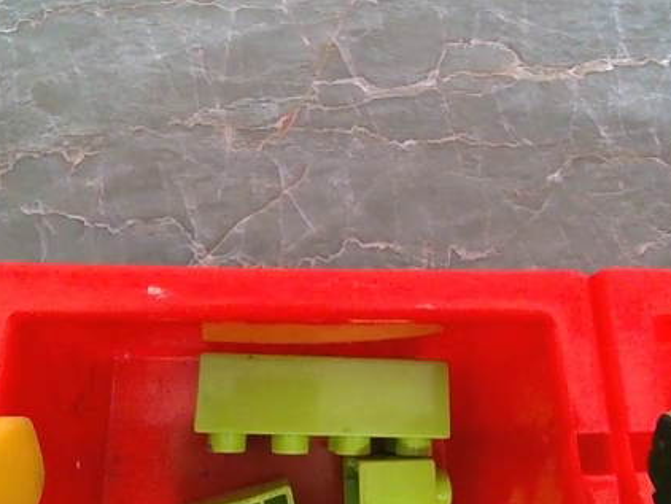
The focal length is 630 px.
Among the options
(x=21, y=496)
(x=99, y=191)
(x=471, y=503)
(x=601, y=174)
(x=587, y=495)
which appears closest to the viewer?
(x=21, y=496)

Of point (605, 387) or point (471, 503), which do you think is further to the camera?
point (471, 503)

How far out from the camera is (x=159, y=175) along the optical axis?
0.659 ft

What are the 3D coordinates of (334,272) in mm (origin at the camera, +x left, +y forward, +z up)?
(0, 121, -4)

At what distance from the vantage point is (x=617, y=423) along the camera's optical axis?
0.386ft

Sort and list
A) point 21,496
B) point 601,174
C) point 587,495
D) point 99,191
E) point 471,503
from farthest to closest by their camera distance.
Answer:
point 601,174
point 99,191
point 471,503
point 587,495
point 21,496

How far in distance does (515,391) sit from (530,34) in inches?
5.82

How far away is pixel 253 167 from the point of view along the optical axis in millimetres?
205

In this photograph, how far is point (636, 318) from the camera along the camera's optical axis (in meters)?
0.12

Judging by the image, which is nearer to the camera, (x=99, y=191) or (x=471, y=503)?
(x=471, y=503)

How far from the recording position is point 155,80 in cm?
20.8

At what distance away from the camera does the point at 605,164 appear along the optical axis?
220 millimetres

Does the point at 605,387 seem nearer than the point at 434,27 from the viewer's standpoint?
Yes

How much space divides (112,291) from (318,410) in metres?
0.06

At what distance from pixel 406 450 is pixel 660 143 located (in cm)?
15.0

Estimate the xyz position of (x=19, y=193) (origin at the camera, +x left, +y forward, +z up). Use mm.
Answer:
(99, 194, 19)

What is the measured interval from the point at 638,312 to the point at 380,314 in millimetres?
51

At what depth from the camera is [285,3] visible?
221 mm

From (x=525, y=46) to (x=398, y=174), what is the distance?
72 millimetres

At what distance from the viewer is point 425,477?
6.13 inches

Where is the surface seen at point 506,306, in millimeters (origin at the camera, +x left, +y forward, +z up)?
(-33, 122, -10)

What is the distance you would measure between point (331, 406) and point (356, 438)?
0.036 ft

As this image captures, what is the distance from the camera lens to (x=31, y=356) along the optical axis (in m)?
0.12
